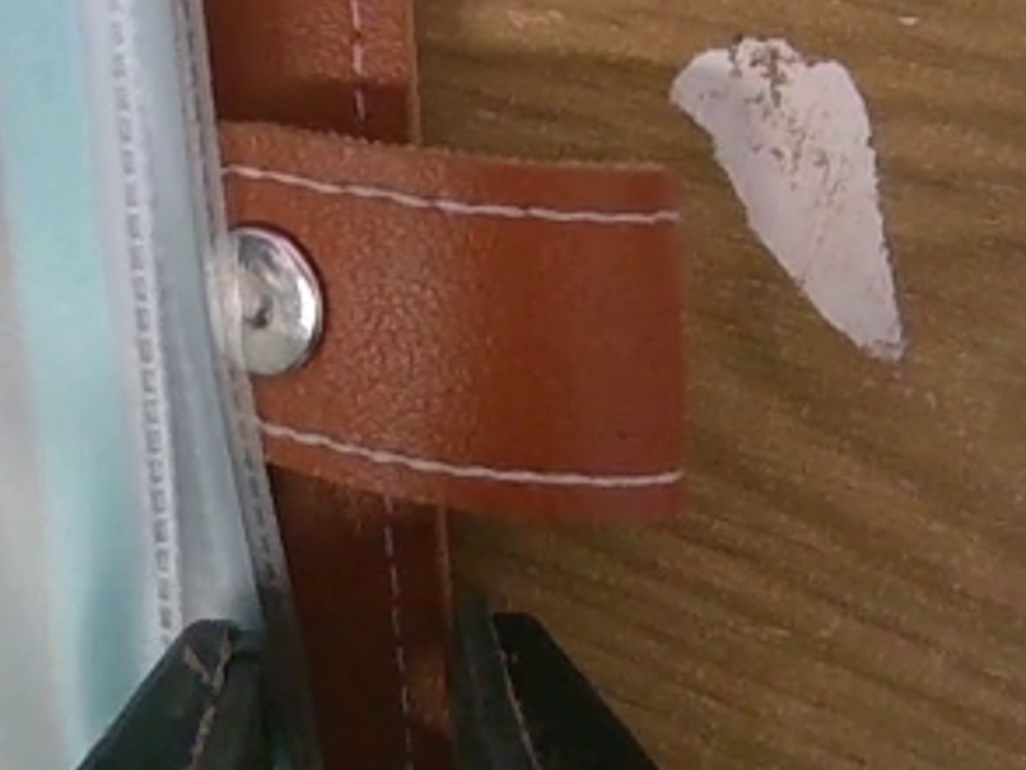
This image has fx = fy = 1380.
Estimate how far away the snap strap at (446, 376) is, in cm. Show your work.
Actual size ≈ 2.1 cm
Edge pixels: (432, 502), (472, 154)
Size in pixels = sqrt((472 - 432)^2 + (502 - 154)^2) = 350 px
Depth = focal length * actual size / size in pixels = 1380 * 2.1 / 350 = 8.3 cm
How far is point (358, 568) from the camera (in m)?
0.091
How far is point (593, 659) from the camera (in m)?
0.095
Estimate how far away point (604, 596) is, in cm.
9.4
